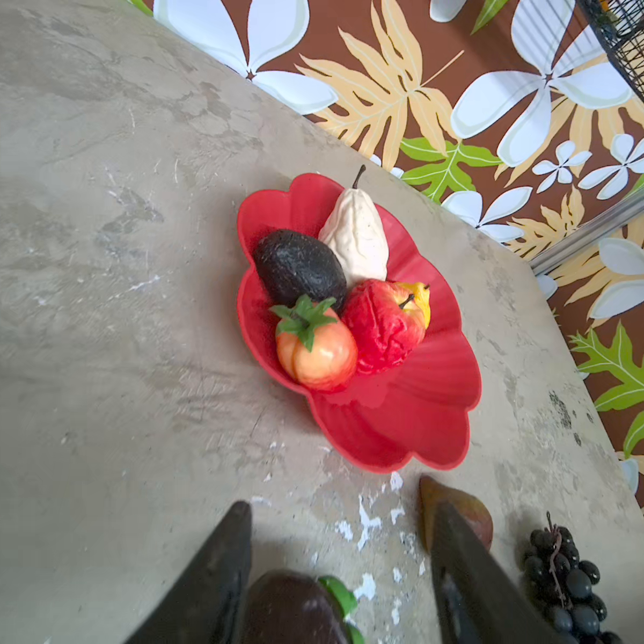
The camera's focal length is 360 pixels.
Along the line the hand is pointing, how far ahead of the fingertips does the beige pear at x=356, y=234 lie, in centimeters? ~23.5 centimeters.
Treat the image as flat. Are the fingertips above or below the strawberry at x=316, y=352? Below.
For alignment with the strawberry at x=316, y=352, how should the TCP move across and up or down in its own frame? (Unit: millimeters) Left: 13 millimeters, down: 31 millimeters.
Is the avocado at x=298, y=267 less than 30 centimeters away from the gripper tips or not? Yes.
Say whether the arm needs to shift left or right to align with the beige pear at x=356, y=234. Right.
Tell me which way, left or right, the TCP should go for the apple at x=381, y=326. Right.
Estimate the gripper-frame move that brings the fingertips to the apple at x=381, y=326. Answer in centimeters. Right: 3.2 centimeters, down: 4.0 centimeters, forward: 18.0 centimeters.
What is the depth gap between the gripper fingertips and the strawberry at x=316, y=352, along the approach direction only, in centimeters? ~13.1 centimeters.
